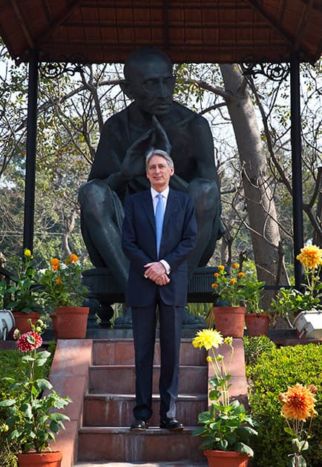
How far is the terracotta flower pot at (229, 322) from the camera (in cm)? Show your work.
Edges: (214, 322), (244, 322)
Actual size ≈ 20.8 cm
Size in pixels = 244 - 214 = 30 px
Focal length ≈ 870 px
Depth = focal length * actual size / size in pixels = 870 * 20.8 / 30 = 603.2 cm
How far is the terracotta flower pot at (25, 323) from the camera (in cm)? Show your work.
Edges: (12, 314), (40, 314)
Actual size ≈ 20.5 cm
Size in pixels = 40 - 12 = 28 px
Depth = focal length * actual size / size in pixels = 870 * 20.5 / 28 = 637.0 cm
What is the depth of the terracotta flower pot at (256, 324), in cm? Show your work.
Edges: (245, 322), (269, 322)
Actual size ≈ 18.1 cm
Size in pixels = 269 - 245 = 24 px
Depth = focal length * actual size / size in pixels = 870 * 18.1 / 24 = 656.1 cm
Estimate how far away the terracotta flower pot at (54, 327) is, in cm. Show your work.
Edges: (52, 313), (57, 338)
Actual size ≈ 17.8 cm
Size in pixels = sqrt((57 - 52)^2 + (338 - 313)^2) = 25 px
Depth = focal length * actual size / size in pixels = 870 * 17.8 / 25 = 619.4 cm
